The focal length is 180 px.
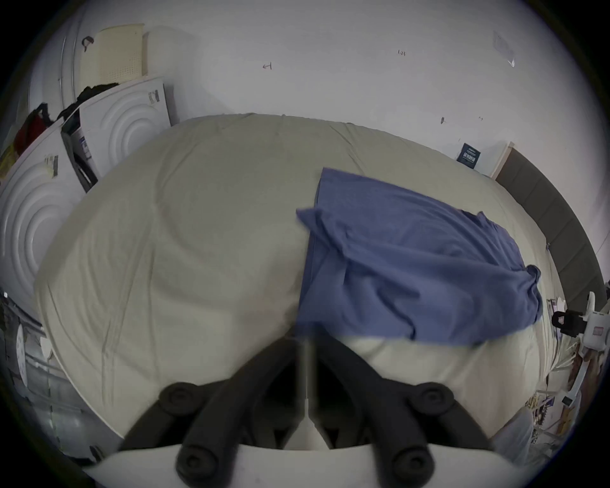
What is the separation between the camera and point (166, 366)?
0.399 ft

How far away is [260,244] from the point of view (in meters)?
0.228

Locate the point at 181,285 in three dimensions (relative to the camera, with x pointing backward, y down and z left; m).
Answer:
(-0.181, 0.049, 0.149)

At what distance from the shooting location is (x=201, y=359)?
0.136 m

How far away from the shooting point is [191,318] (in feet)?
0.526

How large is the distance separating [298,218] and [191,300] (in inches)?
7.09

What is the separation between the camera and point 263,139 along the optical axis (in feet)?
1.499

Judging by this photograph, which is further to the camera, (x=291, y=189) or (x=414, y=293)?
(x=291, y=189)

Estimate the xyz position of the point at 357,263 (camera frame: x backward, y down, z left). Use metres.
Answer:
(-0.185, 0.020, -0.055)

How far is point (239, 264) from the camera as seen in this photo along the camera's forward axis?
207mm

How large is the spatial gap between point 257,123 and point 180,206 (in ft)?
1.720

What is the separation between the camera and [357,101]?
2.366 ft

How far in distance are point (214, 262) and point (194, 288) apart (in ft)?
0.135

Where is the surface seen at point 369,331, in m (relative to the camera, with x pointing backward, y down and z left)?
(-0.148, 0.081, -0.060)

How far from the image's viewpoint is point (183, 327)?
152 millimetres

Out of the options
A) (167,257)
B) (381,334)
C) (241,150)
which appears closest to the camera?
(381,334)

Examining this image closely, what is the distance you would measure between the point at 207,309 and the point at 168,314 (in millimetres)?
52

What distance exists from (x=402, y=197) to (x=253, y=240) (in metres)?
0.276

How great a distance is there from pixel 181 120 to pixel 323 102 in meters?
0.941

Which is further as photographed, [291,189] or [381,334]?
[291,189]

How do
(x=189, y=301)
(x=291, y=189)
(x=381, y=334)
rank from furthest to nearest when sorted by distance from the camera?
1. (x=291, y=189)
2. (x=189, y=301)
3. (x=381, y=334)

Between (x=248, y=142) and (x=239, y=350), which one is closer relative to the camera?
(x=239, y=350)

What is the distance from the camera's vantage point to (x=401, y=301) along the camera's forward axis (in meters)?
0.164
